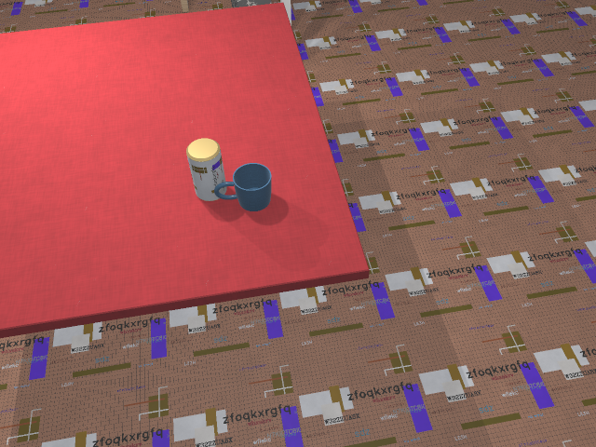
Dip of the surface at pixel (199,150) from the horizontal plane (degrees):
0
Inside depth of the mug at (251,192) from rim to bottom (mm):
66
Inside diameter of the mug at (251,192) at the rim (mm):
73
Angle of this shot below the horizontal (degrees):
50
